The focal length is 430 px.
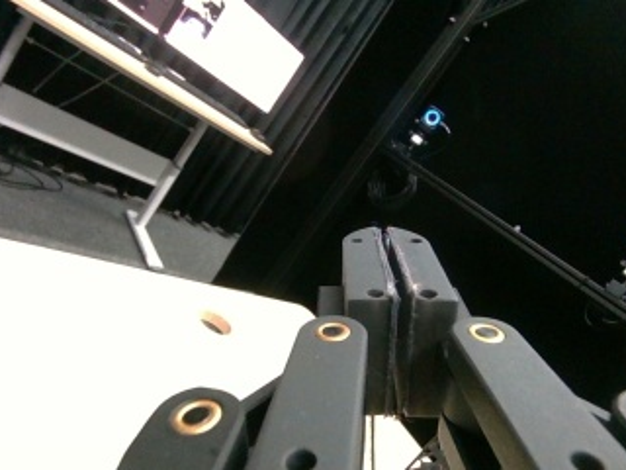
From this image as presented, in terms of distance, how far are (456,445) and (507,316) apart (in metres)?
1.43

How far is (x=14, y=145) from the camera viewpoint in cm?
207.5

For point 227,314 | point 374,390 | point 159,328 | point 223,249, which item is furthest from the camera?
point 223,249

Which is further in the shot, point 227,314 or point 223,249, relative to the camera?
point 223,249

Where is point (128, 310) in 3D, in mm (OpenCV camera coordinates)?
(-198, 81, 472)

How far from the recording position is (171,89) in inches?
64.01

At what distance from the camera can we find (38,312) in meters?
0.39

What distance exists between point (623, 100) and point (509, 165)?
381mm

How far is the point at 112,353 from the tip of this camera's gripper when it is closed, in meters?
0.37

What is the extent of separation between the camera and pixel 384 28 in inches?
61.07

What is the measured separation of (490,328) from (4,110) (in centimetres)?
210.5

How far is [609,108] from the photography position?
49.93 inches

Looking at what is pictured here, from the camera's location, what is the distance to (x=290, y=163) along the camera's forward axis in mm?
1657

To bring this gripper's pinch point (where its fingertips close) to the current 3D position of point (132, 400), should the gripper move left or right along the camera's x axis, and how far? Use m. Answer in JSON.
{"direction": "left", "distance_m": 0.170}

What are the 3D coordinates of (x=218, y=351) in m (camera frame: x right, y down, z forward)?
(-0.109, 0.136, 0.503)

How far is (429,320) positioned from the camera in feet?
0.25

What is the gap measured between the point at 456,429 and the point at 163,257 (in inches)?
86.13

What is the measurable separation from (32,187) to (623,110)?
2.32 meters

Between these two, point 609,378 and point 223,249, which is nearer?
point 609,378

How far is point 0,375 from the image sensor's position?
1.055ft

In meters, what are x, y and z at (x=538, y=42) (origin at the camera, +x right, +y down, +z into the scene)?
(0.817, -0.697, 1.469)

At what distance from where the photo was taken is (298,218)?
5.906ft

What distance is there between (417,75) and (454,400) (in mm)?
1784

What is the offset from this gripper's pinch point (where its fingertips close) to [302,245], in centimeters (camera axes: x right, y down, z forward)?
(-6.0, 3.8, 170.1)

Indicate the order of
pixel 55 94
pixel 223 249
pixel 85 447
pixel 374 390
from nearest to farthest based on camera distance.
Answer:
pixel 374 390 < pixel 85 447 < pixel 55 94 < pixel 223 249

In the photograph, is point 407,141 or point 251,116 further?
point 251,116

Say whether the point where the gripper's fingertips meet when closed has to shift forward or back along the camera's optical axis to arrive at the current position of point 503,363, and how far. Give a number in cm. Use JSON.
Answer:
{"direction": "back", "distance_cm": 5.2}
